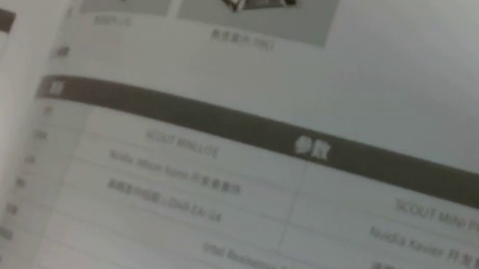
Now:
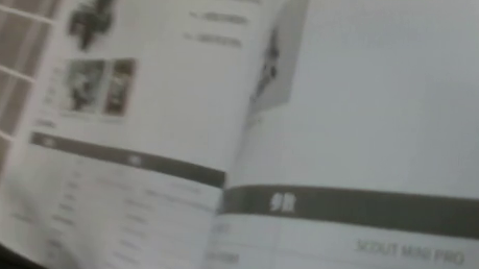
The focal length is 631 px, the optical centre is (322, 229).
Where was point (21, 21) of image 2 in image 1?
out of view
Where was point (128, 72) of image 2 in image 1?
out of view
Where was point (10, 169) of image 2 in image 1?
out of view
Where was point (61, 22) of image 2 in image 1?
out of view
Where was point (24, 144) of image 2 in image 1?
out of view
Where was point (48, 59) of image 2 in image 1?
out of view
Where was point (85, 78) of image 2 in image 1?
out of view
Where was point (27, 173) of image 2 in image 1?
out of view
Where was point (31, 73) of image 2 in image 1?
out of view
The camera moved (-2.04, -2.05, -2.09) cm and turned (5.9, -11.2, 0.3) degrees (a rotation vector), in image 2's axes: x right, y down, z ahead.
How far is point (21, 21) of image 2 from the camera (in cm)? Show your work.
Match in image 1: out of view, so can't triangulate
Depth by eye ≈ 36.8 cm
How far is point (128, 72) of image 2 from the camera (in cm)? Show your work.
Match in image 1: out of view, so can't triangulate
Depth by eye ≈ 30.1 cm
